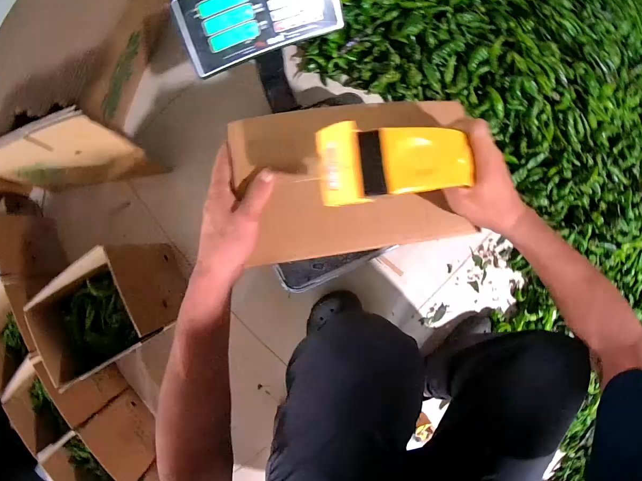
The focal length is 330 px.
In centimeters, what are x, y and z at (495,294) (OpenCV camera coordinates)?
(42.3, 13.4, 71.0)

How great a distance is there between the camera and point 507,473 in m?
0.28

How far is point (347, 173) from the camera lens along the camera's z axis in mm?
242

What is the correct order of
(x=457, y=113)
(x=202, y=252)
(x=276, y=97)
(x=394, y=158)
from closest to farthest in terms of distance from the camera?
(x=394, y=158) → (x=202, y=252) → (x=457, y=113) → (x=276, y=97)

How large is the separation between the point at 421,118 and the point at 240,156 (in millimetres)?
214

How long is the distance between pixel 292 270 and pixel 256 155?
0.31 meters

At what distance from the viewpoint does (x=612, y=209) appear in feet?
1.87

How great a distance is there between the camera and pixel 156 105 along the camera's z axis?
0.70m

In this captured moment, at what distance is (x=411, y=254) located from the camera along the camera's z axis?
71.3cm

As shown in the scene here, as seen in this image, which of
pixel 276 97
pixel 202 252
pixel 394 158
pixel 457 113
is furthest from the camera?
pixel 276 97

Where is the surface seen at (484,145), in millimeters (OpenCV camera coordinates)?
(156, -95, 281)

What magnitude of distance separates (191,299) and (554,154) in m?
0.78

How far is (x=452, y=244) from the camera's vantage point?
28.21 inches

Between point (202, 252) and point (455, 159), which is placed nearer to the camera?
point (455, 159)

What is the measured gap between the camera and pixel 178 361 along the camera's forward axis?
0.29m

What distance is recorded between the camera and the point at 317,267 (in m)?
0.62

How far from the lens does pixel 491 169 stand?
0.29 m

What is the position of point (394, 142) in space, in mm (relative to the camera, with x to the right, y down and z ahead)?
(59, -81, 256)

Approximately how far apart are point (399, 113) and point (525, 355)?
31.7 cm

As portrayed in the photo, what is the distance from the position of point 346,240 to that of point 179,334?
8.32 inches

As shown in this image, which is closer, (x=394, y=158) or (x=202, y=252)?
(x=394, y=158)

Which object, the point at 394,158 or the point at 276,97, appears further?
the point at 276,97

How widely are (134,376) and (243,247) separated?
631mm
